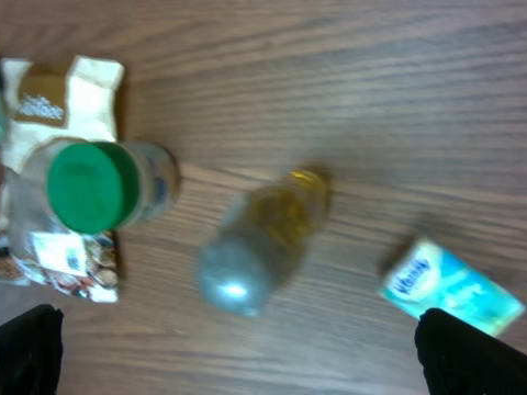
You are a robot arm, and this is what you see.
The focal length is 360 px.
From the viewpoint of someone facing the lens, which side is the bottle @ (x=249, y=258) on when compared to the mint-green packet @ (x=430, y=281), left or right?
Right.
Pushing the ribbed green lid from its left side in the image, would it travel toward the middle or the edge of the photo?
The middle.
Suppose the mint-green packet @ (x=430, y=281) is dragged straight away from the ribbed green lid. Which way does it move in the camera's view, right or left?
Right.
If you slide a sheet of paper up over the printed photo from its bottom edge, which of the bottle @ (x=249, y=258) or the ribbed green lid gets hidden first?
The bottle.
